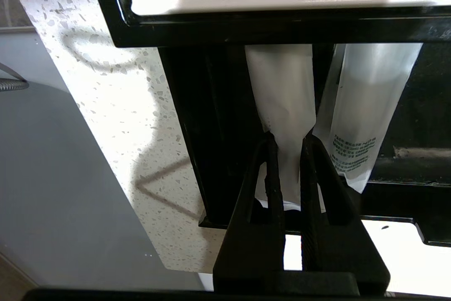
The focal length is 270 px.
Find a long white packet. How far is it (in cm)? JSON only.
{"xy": [377, 63], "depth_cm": 11.2}
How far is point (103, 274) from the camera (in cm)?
127.9
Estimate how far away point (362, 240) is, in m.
0.08
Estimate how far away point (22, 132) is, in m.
0.90
